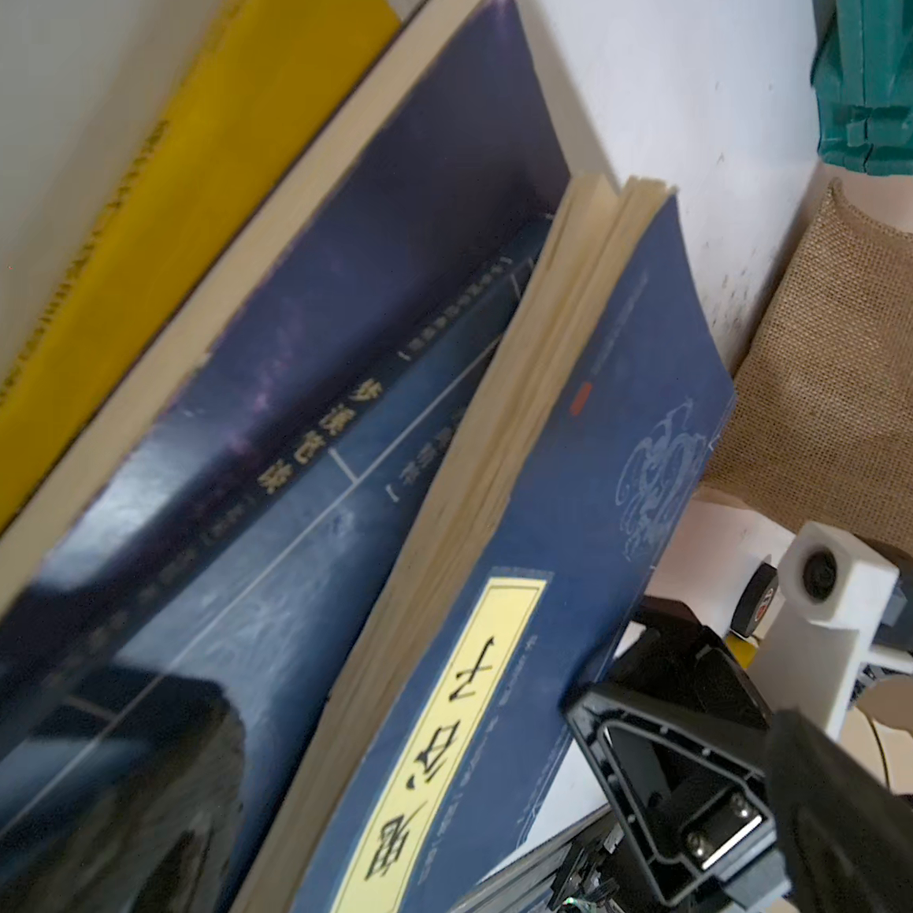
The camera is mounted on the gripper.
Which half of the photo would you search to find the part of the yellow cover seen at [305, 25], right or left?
Left
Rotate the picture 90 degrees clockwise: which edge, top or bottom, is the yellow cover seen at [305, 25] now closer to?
Top
